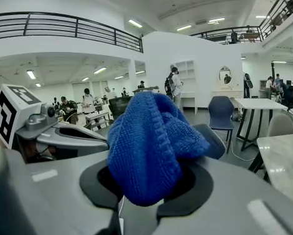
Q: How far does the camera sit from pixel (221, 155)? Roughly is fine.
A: Pixel (221, 155) sits about 54 cm away.
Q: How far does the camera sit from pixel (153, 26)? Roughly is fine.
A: Pixel (153, 26) sits about 424 cm away.
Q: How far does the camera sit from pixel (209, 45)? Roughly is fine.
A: Pixel (209, 45) sits about 226 cm away.
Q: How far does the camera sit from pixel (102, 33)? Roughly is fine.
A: Pixel (102, 33) sits about 235 cm away.
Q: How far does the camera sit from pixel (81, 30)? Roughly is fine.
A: Pixel (81, 30) sits about 186 cm away.
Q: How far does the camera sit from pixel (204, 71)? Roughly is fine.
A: Pixel (204, 71) sits about 265 cm away.
